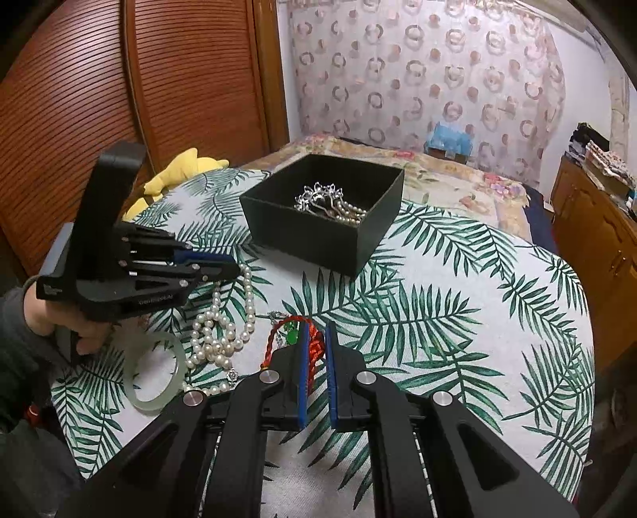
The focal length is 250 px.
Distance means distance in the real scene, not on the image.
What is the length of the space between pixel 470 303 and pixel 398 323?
0.237 ft

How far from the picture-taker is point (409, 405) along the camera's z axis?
2.65 inches

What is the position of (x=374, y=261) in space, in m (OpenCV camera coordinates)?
(0.054, -0.006, 0.227)

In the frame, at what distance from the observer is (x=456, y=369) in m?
0.144

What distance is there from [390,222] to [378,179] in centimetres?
5.4

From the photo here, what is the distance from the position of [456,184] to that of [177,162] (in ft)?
3.737

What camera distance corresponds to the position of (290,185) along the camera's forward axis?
0.934ft

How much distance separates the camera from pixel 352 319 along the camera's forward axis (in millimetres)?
186

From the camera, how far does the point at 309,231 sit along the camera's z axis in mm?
203

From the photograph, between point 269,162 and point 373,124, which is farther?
point 373,124

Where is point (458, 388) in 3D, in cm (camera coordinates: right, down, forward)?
(9.7, 8.3, 13.4)

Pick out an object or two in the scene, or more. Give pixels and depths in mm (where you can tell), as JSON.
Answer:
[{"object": "slatted wooden door", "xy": [120, 100]}, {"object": "pale green bangle", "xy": [159, 375]}, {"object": "floral bedspread", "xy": [458, 179], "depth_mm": 998}, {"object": "red cord bracelet", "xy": [315, 347]}, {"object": "yellow plush toy", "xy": [179, 171], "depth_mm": 628}]

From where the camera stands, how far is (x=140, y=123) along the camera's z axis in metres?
0.634

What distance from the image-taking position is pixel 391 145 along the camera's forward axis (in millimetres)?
1850

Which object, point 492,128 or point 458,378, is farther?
point 492,128

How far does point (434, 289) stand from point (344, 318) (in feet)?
0.280

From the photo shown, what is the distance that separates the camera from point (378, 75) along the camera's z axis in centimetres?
147.0
